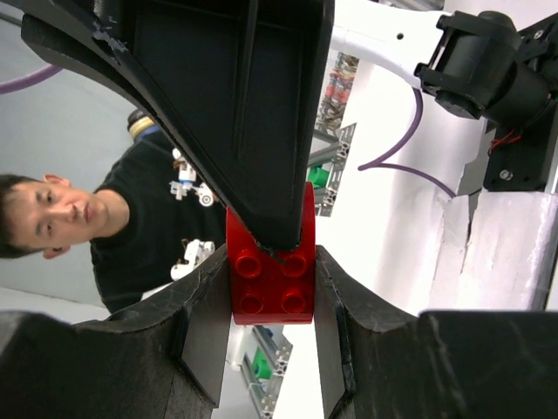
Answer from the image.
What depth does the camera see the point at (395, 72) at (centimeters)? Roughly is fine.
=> 36 centimeters.
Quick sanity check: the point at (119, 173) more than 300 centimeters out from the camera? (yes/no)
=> No.
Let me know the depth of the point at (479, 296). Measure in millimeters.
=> 379 millimeters.
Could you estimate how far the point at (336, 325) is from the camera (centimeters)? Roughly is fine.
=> 7 centimeters.
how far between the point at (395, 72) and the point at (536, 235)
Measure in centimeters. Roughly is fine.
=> 22 centimeters.
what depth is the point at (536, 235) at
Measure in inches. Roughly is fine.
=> 13 inches.
